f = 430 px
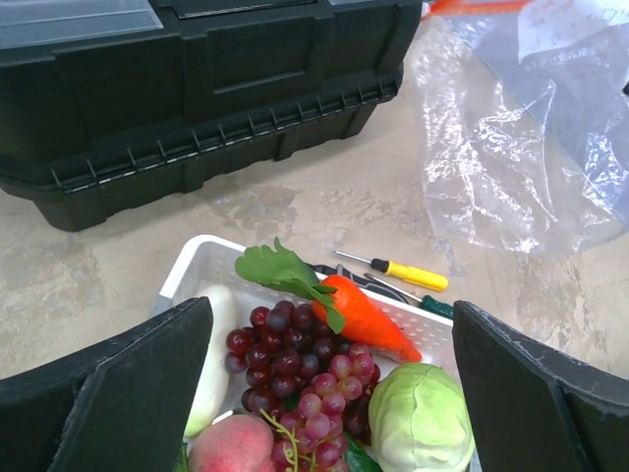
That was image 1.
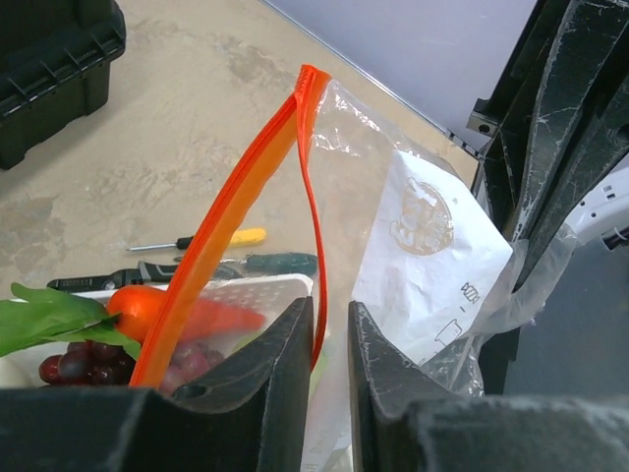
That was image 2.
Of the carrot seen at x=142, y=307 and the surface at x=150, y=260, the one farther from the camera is the surface at x=150, y=260.
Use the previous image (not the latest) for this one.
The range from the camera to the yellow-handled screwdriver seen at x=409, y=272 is 0.497m.
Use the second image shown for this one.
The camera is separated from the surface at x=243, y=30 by 0.670m.
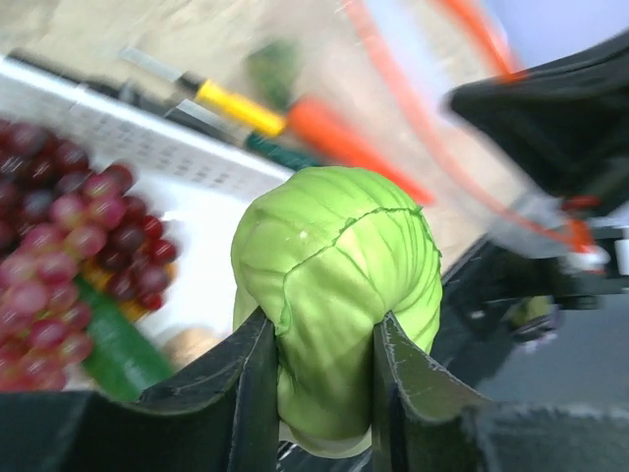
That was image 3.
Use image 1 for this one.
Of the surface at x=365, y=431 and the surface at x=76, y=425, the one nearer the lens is the surface at x=76, y=425.
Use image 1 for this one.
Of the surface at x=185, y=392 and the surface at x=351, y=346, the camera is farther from the surface at x=351, y=346.
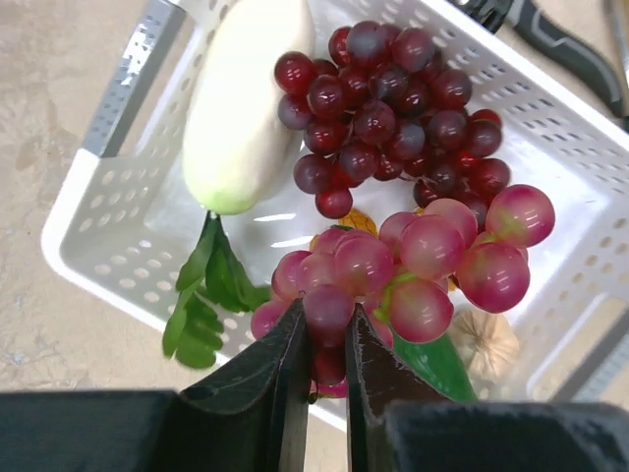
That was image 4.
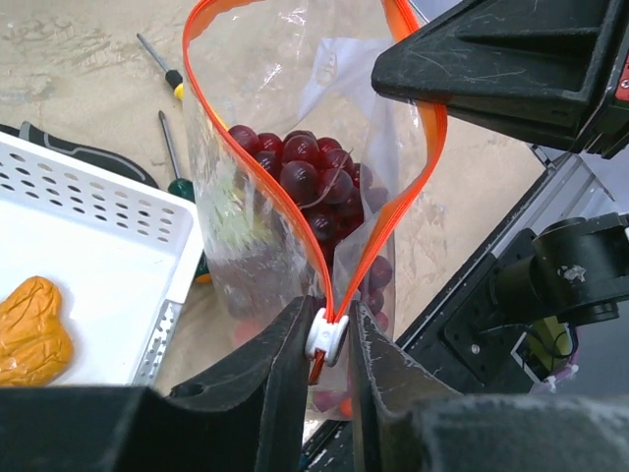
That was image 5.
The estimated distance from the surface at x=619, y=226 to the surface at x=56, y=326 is 0.419m.
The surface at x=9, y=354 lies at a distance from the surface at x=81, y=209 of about 0.101m.
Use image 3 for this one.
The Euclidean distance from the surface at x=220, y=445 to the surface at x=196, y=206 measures 0.321m.
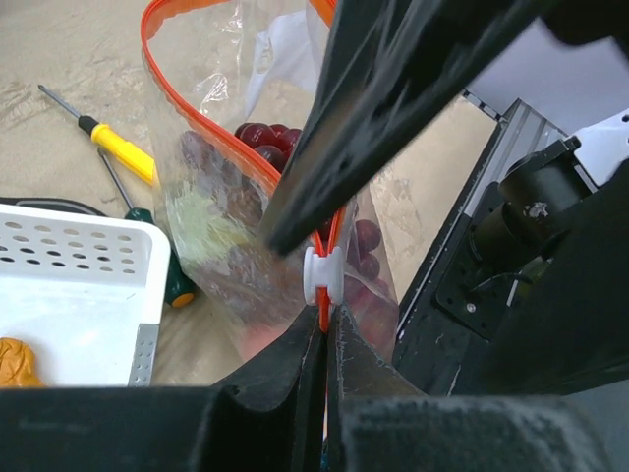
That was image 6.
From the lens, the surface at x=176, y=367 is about 0.317m away.
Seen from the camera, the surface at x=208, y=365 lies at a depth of 0.324m.
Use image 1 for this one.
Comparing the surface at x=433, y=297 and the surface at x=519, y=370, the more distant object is the surface at x=433, y=297.
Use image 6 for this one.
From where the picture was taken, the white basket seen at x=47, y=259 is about 0.301m away.
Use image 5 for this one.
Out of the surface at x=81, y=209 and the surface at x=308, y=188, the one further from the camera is the surface at x=81, y=209.
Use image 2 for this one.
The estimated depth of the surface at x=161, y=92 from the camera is 0.556m.
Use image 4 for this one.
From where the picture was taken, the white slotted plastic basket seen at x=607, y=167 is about 0.228m away.
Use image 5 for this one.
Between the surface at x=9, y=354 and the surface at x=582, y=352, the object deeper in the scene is the surface at x=582, y=352.
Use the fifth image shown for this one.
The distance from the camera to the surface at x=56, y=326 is 0.290m.
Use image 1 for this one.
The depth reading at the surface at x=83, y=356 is 0.096m.
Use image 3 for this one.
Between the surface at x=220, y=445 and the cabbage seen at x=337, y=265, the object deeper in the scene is the cabbage seen at x=337, y=265.
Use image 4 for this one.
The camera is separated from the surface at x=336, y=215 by 0.230m.
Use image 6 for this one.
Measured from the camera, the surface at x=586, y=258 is 0.100m away.
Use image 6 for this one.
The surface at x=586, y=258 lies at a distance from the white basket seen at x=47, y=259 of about 0.319m.
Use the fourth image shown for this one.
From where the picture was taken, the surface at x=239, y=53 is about 0.225m away.
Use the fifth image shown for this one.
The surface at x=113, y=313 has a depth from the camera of 0.317m.
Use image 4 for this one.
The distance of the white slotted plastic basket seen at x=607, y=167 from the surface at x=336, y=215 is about 0.158m.
